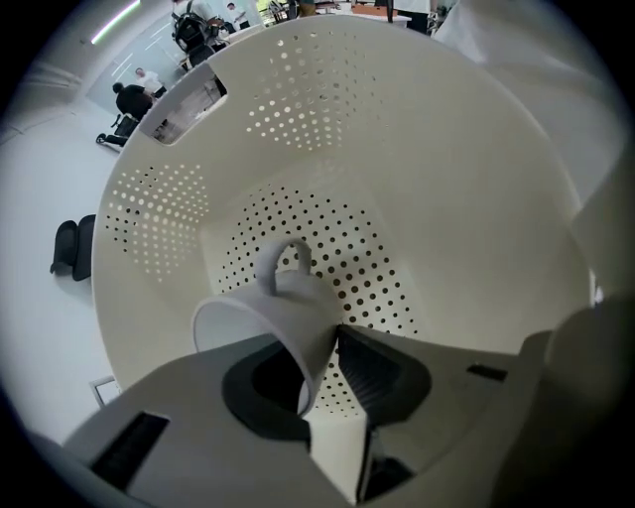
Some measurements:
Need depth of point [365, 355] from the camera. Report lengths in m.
Roughly 0.070 m.

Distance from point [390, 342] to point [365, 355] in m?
Somewhere around 0.015 m.

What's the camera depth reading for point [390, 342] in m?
Depth: 0.068 m.

